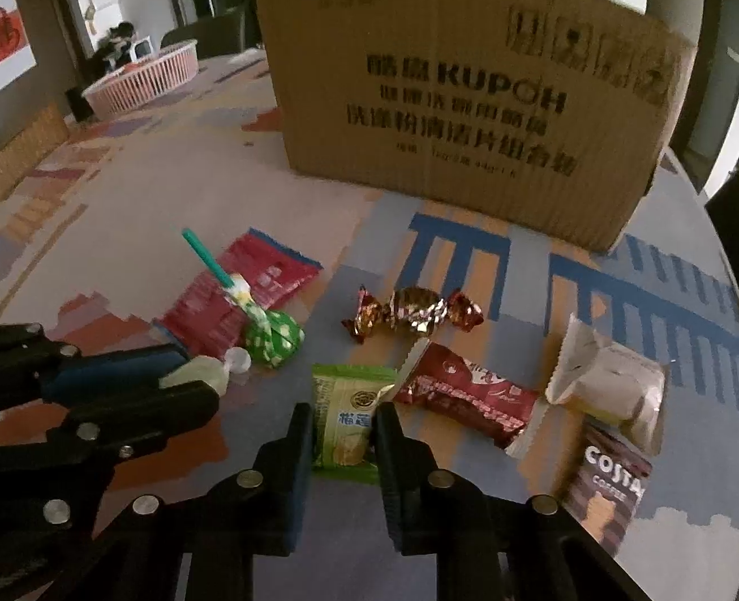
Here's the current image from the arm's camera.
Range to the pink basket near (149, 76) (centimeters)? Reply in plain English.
Its depth is about 43.1 cm.

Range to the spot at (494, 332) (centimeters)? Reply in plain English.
Its depth is about 16.2 cm.

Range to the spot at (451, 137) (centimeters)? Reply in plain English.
Its depth is about 17.6 cm.

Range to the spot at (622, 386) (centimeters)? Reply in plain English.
Its depth is about 11.3 cm.

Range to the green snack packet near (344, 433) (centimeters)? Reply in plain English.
Its depth is about 10.9 cm.

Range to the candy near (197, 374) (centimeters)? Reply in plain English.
Its depth is about 11.4 cm.

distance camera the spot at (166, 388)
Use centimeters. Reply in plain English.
Somewhere near 9.8 cm.

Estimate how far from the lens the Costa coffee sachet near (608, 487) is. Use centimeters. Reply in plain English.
10.5 cm or so.

